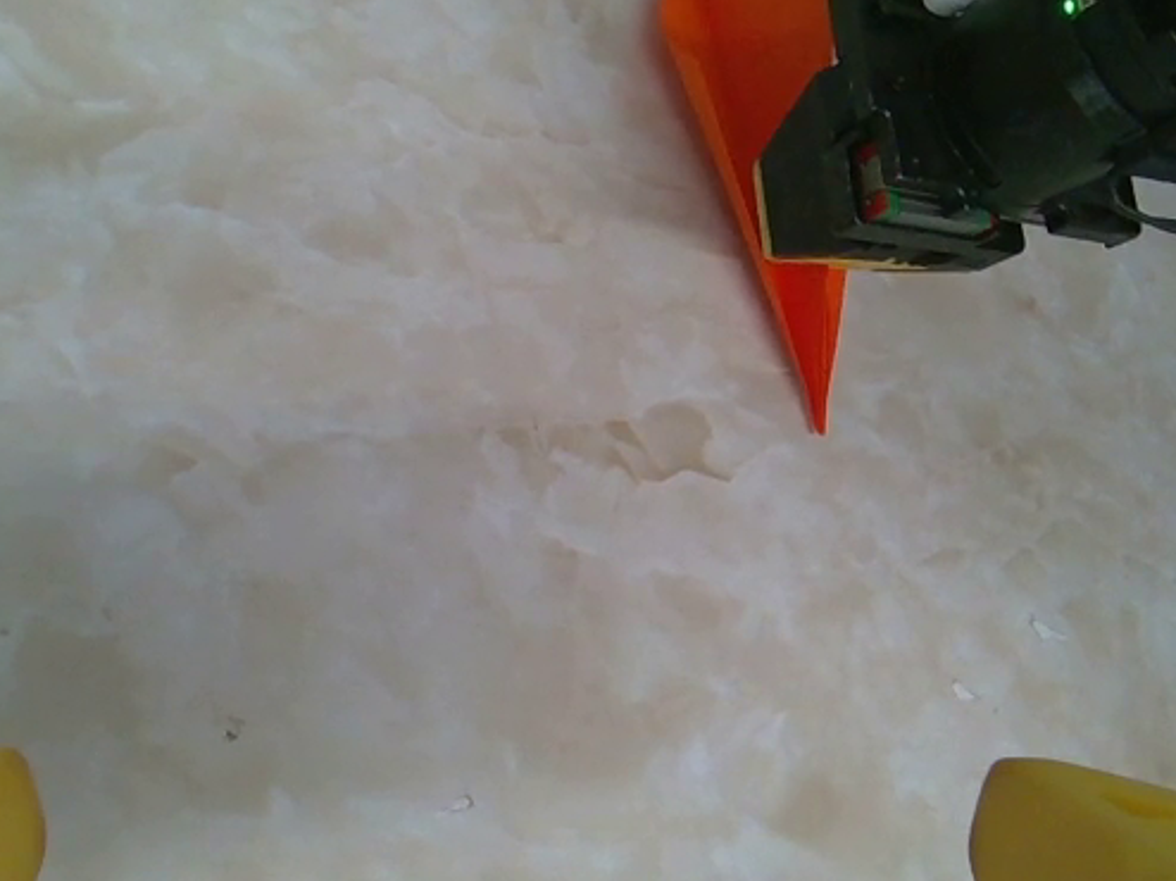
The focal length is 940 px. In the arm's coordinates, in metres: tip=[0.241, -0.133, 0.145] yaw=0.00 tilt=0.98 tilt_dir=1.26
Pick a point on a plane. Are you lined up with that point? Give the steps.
Plane: at (765, 98)
Where the gripper would land, going straight down: (246, 864)
Gap right in the picture: about 0.148 m
Gap up in the picture: about 0.259 m
Picture right, in the arm's axes = (cos(yaw), sin(yaw)) = (cos(0.00), sin(0.00)) = (1.000, 0.000)
Picture up, in the arm's axes = (-sin(yaw), cos(yaw)) = (0.000, 1.000)
Move = gap right * picture right + gap up * picture up = 0.148 * (1.000, 0.000) + 0.259 * (0.000, 1.000) = (0.148, 0.259) m
New position = tip + move = (0.241, -0.133) + (0.148, 0.259) = (0.389, 0.126) m
Length of the move = sqrt(0.148^2 + 0.259^2) = 0.298 m
Lined up (within 0.02 m)? 0.298 >= 0.02, so no
